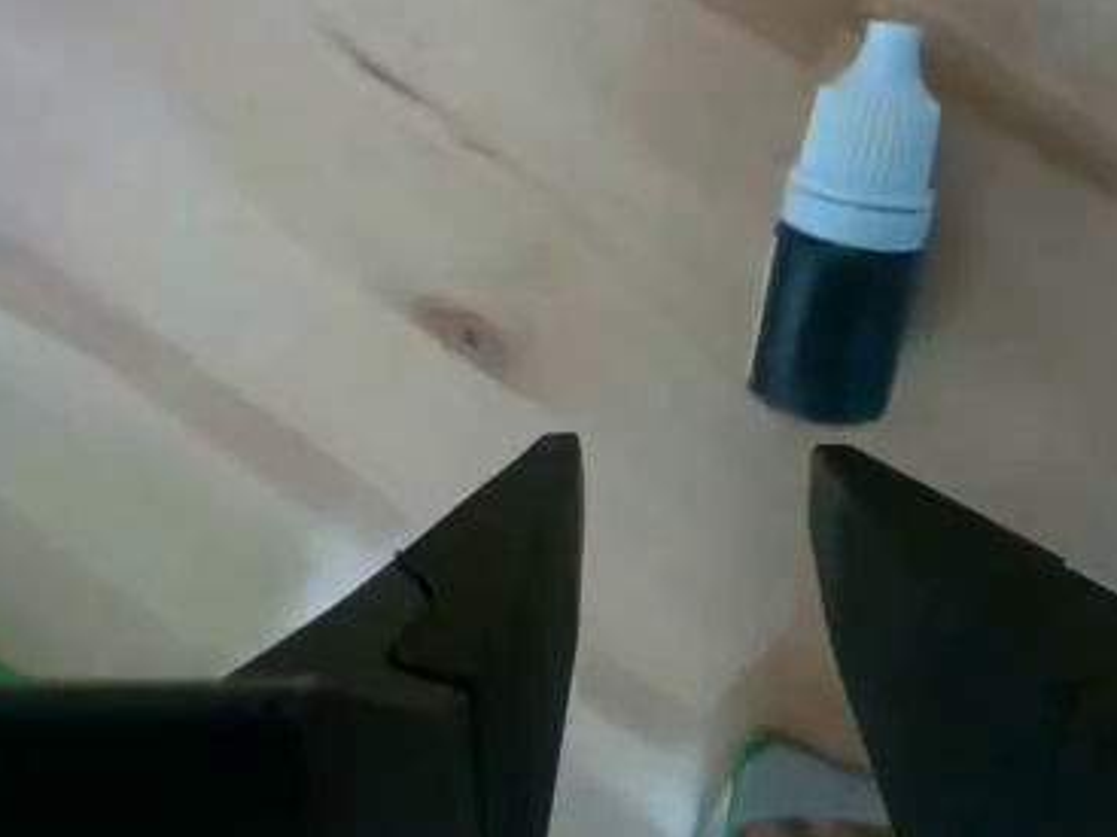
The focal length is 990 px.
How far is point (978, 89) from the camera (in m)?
0.122
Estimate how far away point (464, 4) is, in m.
0.135
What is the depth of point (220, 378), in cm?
16.8
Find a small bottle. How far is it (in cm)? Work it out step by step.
Location: (859, 202)
Edge pixels: (810, 421), (899, 26)
Span in pixels = √((899 − 810)² + (421 − 26)²) = 405 px
True span ≈ 4.9 cm
Depth = focal length × true span ÷ span in pixels = 990 × 4.9 ÷ 405 = 12.0 cm
